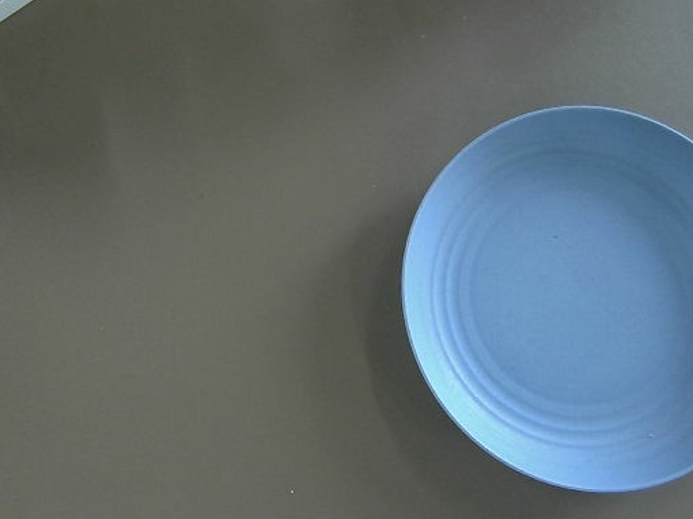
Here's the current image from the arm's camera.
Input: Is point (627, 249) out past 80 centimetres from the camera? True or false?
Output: false
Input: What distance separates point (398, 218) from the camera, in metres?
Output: 0.399 metres
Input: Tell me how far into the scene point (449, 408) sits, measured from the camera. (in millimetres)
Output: 359 millimetres
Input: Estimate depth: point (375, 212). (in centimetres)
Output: 39.9 centimetres
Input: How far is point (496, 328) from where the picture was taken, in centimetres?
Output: 38.3 centimetres
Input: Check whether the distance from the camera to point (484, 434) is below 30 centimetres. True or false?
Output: false
